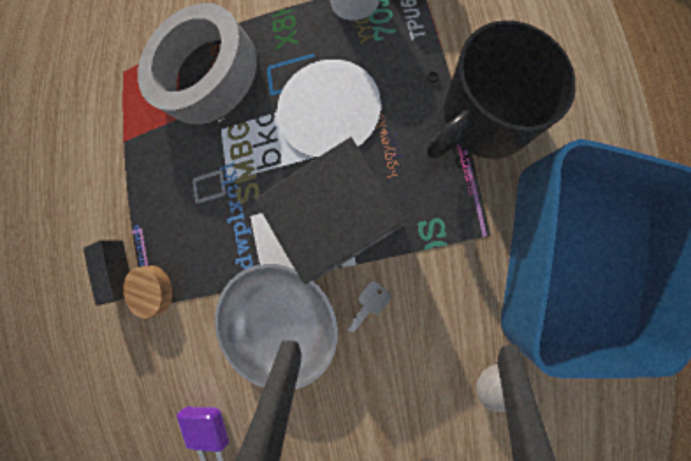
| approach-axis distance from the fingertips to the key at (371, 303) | 14.5 cm |
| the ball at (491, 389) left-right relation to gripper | Right |
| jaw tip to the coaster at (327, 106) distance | 25.1 cm |
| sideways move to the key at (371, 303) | Left 2.5 cm |
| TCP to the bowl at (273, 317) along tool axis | 13.4 cm |
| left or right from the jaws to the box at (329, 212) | Left |
